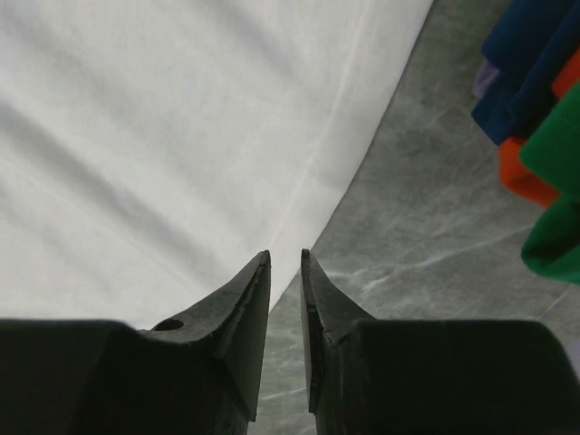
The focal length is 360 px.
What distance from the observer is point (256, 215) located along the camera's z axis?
207 mm

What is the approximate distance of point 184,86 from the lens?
6.40 inches

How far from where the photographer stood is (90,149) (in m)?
0.183

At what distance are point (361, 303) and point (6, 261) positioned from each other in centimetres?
24.1

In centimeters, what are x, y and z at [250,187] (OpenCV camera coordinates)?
(-2.6, -1.6, 19.5)

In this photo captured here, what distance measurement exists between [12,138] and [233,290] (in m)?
0.161

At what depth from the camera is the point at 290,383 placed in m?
0.323

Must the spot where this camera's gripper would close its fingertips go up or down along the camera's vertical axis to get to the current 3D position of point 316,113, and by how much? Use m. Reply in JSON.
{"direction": "up", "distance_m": 0.067}

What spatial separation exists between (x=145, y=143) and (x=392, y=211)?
0.455 feet

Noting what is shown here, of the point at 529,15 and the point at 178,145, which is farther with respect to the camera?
the point at 178,145

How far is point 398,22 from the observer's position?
0.146 m

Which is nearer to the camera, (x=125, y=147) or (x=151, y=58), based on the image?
(x=151, y=58)

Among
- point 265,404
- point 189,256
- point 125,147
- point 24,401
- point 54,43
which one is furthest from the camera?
point 265,404

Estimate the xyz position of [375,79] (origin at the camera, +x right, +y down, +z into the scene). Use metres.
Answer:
(0.035, -0.061, 0.160)

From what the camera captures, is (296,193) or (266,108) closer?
(266,108)

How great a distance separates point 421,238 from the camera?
0.710 feet

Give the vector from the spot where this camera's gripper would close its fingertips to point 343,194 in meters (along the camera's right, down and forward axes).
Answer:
(0.031, -0.030, 0.048)

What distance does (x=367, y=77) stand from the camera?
0.159m

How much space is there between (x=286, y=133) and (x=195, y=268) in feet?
0.373

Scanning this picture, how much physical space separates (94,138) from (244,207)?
3.31 inches

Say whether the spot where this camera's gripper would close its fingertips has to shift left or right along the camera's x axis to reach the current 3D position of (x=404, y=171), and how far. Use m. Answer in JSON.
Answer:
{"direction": "right", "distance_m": 0.062}

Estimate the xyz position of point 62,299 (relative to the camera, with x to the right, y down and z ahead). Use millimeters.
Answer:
(-170, 61, 256)

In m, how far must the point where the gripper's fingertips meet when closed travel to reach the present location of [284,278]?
0.093

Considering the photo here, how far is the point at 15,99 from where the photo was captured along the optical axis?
16.7 cm

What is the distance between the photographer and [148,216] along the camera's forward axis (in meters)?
0.209

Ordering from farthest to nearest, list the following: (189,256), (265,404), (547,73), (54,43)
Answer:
(265,404), (189,256), (54,43), (547,73)

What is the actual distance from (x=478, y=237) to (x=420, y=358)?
8.21 inches
